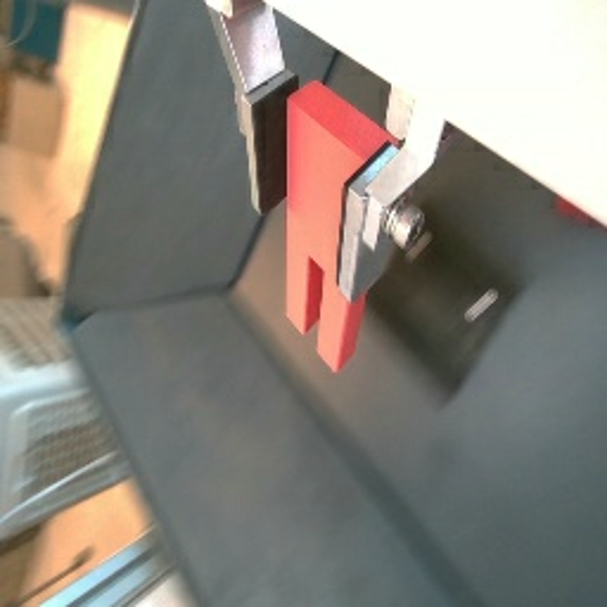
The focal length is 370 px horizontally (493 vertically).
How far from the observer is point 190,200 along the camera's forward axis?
0.485 metres

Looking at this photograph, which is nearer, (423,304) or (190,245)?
(423,304)

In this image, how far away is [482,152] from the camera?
36.6 cm

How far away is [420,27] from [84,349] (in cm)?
53.3

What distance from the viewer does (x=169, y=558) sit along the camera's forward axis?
0.397 meters

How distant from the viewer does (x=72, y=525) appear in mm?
2188

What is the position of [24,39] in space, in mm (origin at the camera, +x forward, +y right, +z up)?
(2027, -1501, 1096)

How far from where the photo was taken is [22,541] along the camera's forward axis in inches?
98.12

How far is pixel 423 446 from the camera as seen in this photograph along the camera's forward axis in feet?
1.316

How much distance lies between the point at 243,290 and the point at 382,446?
247mm

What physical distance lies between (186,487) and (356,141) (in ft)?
1.292

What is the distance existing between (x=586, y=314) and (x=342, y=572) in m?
0.299

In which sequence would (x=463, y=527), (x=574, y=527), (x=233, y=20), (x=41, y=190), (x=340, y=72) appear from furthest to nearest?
(x=41, y=190)
(x=340, y=72)
(x=463, y=527)
(x=574, y=527)
(x=233, y=20)

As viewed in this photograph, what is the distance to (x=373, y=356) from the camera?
0.428 meters

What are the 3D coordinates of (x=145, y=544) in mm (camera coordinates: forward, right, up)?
(442, -182, -218)

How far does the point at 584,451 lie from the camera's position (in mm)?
326

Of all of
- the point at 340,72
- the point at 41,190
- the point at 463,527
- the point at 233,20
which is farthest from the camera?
the point at 41,190

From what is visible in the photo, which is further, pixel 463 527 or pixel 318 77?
pixel 318 77

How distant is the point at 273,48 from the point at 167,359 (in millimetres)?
421

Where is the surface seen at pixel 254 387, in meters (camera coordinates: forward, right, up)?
(0.476, -0.054, -0.081)

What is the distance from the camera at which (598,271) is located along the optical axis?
1.045ft

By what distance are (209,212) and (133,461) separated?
0.251 metres

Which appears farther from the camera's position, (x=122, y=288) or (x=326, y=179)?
(x=122, y=288)
